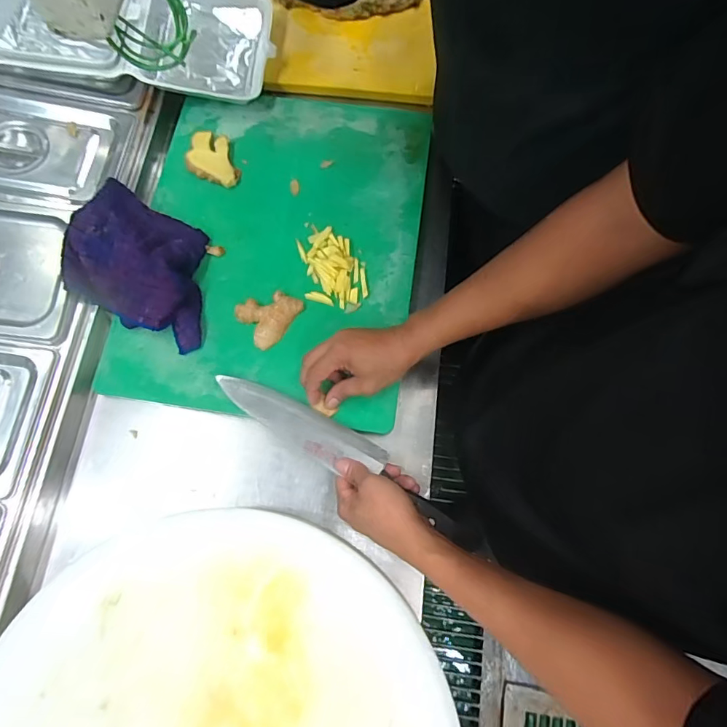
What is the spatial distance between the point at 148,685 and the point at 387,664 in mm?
209

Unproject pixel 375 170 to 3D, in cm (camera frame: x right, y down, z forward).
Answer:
(1.6, -25.2, 59.0)

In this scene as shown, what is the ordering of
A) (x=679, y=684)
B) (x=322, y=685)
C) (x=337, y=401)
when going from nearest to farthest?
1. (x=679, y=684)
2. (x=322, y=685)
3. (x=337, y=401)

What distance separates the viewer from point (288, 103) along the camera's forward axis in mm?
617

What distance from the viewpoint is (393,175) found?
1.927 ft

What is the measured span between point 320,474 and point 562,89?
412 mm

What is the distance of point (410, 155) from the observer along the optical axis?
1.955 ft

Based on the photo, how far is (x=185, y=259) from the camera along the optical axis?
52.6 centimetres

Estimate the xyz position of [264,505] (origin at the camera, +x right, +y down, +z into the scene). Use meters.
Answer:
(-0.105, 0.152, 0.484)

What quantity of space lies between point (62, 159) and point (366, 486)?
0.543 m

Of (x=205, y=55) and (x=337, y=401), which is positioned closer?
(x=337, y=401)

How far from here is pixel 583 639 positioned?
0.307m

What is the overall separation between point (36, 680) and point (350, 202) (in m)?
0.584

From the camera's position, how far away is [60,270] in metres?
0.508

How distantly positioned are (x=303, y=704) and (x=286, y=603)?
0.081 meters

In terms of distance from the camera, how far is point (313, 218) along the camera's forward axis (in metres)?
0.571

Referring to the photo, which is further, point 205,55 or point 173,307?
point 205,55

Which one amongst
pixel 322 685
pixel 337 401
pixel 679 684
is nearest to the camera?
pixel 679 684

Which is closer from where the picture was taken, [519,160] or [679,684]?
[679,684]

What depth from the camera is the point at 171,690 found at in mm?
396

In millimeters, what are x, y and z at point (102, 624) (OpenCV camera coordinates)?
(-236, 236, 410)

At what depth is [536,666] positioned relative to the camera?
1.024 ft

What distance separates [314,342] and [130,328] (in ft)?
0.694
